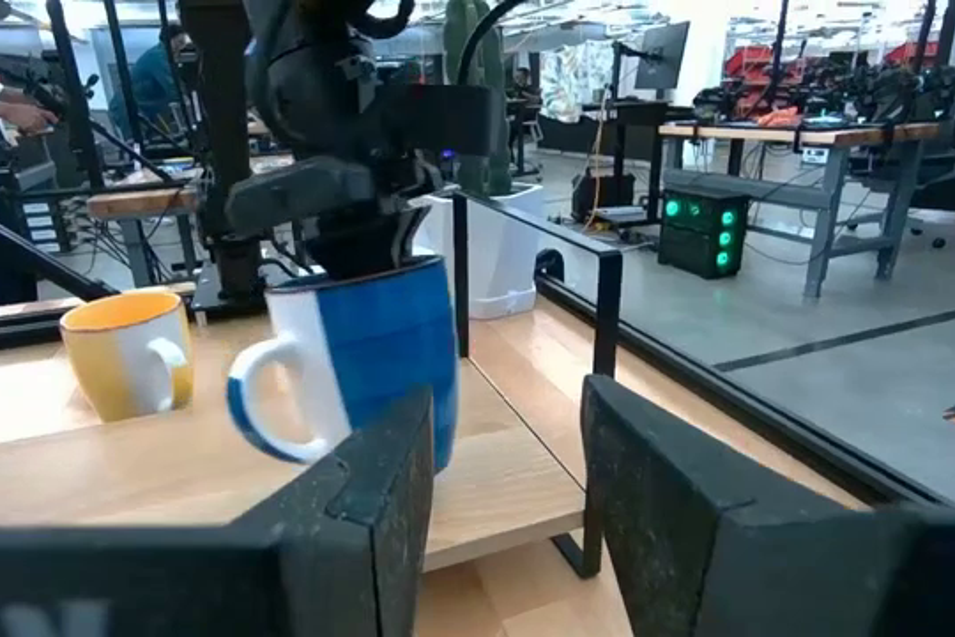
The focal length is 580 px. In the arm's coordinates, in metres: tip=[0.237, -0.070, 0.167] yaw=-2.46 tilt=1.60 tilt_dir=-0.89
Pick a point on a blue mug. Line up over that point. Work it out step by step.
Blue mug: at (377, 361)
Spot straight below the gripper: below the picture
Offset right in the picture: about -0.044 m
Offset up in the picture: about 0.133 m
Picture right, in the arm's axes = (cos(yaw), sin(yaw)) = (cos(-2.46), sin(-2.46)) = (-0.777, -0.630)
Picture up, in the arm's axes = (-sin(yaw), cos(yaw)) = (0.630, -0.777)
Move = offset right * picture right + offset up * picture up = -0.044 * (-0.777, -0.630) + 0.133 * (0.630, -0.777) = (0.118, -0.076) m
Goal = tip + move = (0.237, -0.070) + (0.118, -0.076) = (0.355, -0.146) m
Distance to move = sqrt(0.118^2 + (-0.076)^2) = 0.140 m
Lined up already (within 0.02 m)? 0.140 >= 0.02, so no
